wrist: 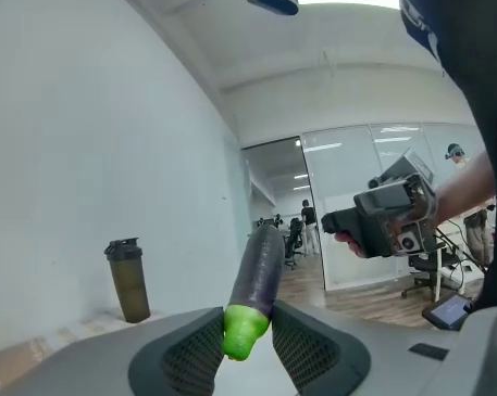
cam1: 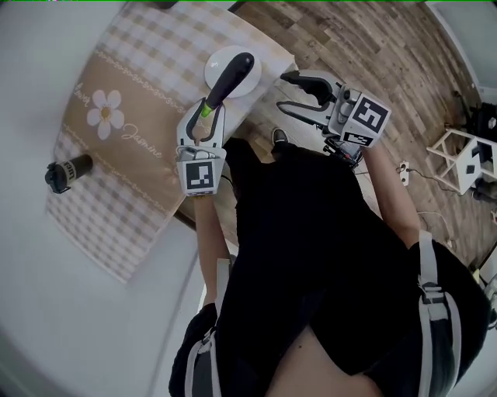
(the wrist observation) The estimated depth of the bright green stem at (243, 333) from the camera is 0.07 m.
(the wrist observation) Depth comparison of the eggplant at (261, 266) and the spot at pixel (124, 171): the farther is the spot at pixel (124, 171).
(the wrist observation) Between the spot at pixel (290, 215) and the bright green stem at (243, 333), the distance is 3.76 m.
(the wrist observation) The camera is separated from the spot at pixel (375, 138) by 2.17 m.
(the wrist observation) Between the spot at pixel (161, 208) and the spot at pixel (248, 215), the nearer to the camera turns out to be the spot at pixel (161, 208).
